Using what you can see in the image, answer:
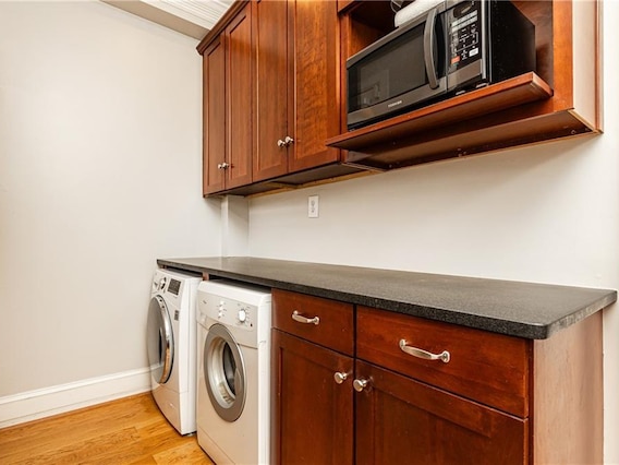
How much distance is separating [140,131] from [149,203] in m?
0.51

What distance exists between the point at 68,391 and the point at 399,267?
2.13 metres

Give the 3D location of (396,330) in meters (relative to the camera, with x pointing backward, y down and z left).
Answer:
(-0.95, 0.26, -0.23)

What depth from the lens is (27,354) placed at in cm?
201

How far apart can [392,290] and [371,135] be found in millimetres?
602

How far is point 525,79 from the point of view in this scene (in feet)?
2.95

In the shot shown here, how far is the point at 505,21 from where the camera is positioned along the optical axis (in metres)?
1.05

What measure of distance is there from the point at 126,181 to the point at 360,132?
178cm

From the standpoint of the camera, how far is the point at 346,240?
1.95m

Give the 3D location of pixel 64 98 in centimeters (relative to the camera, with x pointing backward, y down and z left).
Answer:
(-213, -83, 153)

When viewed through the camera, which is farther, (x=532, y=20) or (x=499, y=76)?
(x=532, y=20)

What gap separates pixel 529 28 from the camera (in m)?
1.16

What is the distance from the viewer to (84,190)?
219 cm

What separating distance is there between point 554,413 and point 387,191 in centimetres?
114

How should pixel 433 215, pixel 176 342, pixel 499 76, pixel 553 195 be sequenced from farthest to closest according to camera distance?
pixel 176 342 > pixel 433 215 > pixel 553 195 > pixel 499 76

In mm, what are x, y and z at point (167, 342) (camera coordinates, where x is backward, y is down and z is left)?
(-1925, 612, 797)

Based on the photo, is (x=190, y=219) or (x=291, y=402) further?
(x=190, y=219)

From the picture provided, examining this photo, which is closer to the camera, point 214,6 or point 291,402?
point 291,402

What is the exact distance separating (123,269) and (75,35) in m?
1.52

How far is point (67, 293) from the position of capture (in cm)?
214

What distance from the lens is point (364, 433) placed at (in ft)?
3.37

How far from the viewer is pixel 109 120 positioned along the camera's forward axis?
2.29m

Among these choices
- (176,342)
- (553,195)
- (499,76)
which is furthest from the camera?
(176,342)
